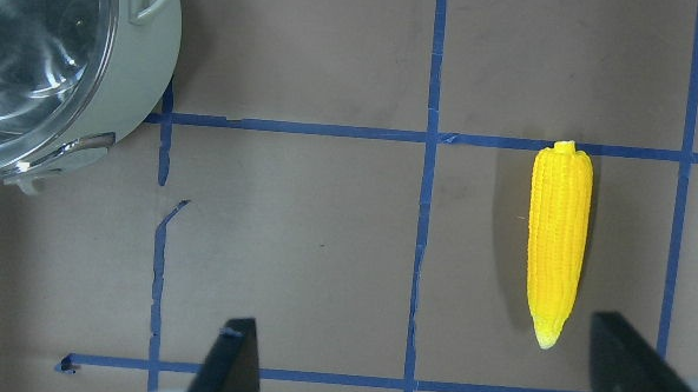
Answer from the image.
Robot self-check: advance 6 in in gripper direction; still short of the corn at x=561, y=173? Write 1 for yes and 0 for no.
1
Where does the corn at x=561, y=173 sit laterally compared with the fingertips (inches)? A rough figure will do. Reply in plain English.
The lateral shift required before the jaws line up with the corn at x=561, y=173 is 5 in to the right.
